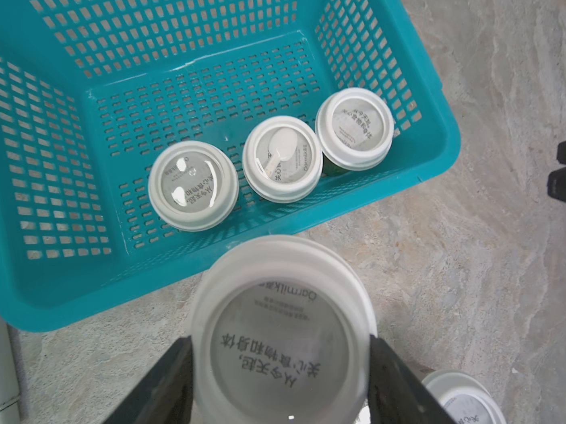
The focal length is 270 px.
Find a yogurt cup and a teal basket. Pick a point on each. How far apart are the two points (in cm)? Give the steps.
Yogurt cup: at (193, 176), depth ~ 21.6 cm
Teal basket: at (122, 50), depth ~ 28.0 cm
Gap across the image ~ 15.7 cm
Depth gap = 28.0 - 21.6 = 6.4 cm
Total distance = sqrt(gap across the image**2 + depth gap**2) = sqrt(15.7**2 + 6.4**2) = 17.0 cm
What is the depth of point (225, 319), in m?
0.087
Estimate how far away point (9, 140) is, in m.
0.200
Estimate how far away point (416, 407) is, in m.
0.061
